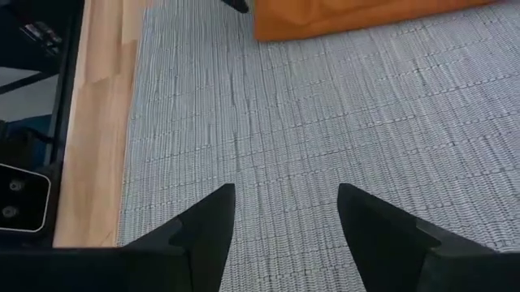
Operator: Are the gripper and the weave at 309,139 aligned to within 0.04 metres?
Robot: Yep.
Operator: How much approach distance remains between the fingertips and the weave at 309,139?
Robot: Approx. 7.0 centimetres.
